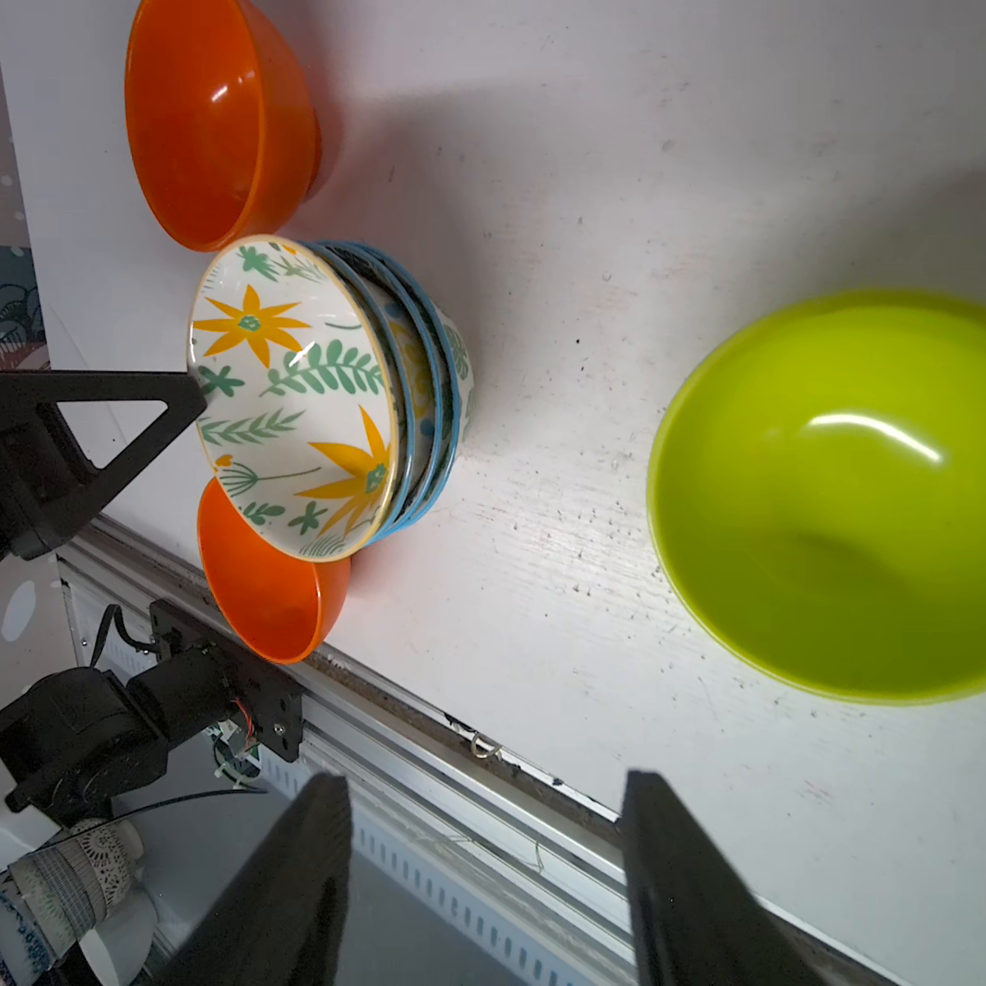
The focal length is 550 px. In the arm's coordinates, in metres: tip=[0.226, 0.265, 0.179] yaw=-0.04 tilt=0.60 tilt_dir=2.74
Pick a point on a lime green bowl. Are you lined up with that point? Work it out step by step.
Lime green bowl: pixel (895, 495)
Spot straight below the gripper: (666, 573)
Gap right in the picture ≈ 0.060 m
Gap up in the picture ≈ 0.023 m
Picture right, in the arm's axes = (cos(yaw), sin(yaw)) = (cos(-0.04), sin(-0.04)) = (0.999, -0.040)
Picture up, in the arm's axes = (-sin(yaw), cos(yaw)) = (0.040, 0.999)
Move = gap right × picture right + gap up × picture up = 0.060 × (0.999, -0.040) + 0.023 × (0.040, 0.999) = (0.061, 0.021) m
New position = tip + move = (0.226, 0.265) + (0.061, 0.021) = (0.287, 0.286) m
Distance to move = √(0.061² + 0.021²) = 0.065 m
Lined up (within 0.02 m)? 0.065 ≥ 0.02, so no
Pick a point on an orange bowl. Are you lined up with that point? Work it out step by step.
Orange bowl: pixel (221, 121)
Spot straight below the gripper: (666, 573)
Gap right in the picture ≈ -0.259 m
Gap up in the picture ≈ 0.174 m
Picture right, in the arm's axes = (cos(yaw), sin(yaw)) = (cos(-0.04), sin(-0.04)) = (0.999, -0.040)
Picture up, in the arm's axes = (-sin(yaw), cos(yaw)) = (0.040, 0.999)
Move = gap right × picture right + gap up × picture up = -0.259 × (0.999, -0.040) + 0.174 × (0.040, 0.999) = (-0.252, 0.184) m
New position = tip + move = (0.226, 0.265) + (-0.252, 0.184) = (-0.026, 0.449) m
Distance to move = √((-0.252)² + 0.184²) = 0.312 m
Lined up (within 0.02 m)? 0.312 ≥ 0.02, so no
